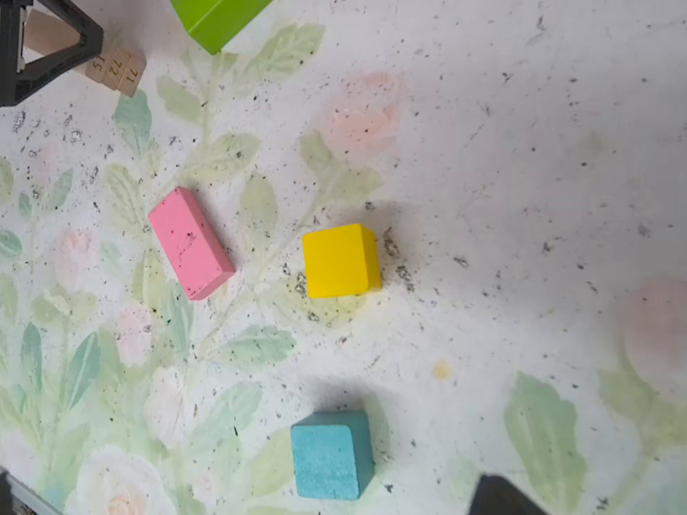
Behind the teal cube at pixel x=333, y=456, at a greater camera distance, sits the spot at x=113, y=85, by 7 cm.
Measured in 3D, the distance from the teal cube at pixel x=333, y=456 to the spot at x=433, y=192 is 13 cm.
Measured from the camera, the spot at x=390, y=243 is 25 cm away.
